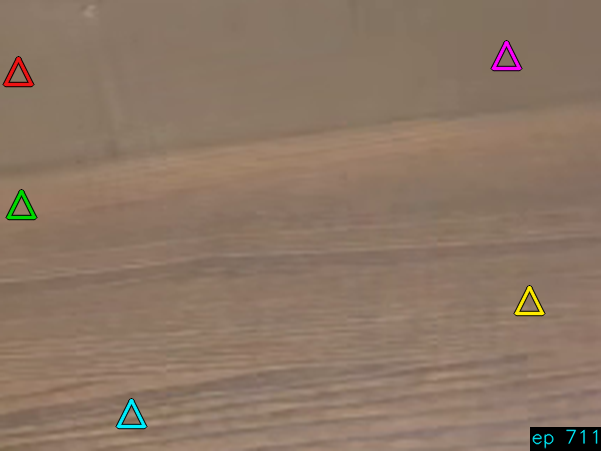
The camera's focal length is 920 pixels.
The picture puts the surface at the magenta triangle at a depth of 61 centimeters.
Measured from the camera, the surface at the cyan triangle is 40 centimeters away.
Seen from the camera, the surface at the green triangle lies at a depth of 60 centimeters.
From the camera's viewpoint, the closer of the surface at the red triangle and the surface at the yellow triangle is the surface at the yellow triangle.
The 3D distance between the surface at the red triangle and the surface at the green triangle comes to 10 centimeters.
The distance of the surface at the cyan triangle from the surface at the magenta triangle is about 35 centimeters.
